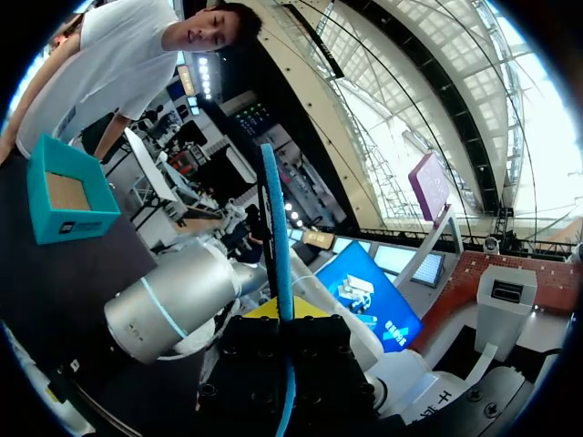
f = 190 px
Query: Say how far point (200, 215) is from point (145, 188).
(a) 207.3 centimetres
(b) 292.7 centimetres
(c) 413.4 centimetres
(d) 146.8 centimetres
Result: d
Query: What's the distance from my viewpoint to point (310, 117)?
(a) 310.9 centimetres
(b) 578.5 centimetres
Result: b
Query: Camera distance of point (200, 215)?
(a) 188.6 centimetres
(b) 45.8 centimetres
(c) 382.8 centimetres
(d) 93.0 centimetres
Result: c
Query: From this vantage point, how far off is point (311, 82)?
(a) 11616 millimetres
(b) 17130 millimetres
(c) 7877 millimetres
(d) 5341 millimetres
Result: d
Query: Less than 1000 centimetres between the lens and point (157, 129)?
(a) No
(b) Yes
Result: b
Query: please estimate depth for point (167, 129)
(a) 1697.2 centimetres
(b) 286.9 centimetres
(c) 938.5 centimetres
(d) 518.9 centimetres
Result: d
